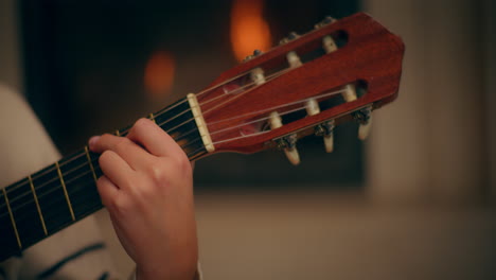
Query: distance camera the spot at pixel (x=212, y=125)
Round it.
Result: Around 29 cm.
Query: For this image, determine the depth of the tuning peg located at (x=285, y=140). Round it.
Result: Depth: 28 cm.
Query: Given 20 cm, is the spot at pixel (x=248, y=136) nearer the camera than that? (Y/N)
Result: N.
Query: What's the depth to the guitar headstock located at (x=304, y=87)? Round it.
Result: Approximately 28 cm.
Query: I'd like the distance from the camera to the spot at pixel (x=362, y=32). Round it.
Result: It's roughly 27 cm from the lens.
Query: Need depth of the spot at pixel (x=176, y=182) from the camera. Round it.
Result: Around 26 cm.
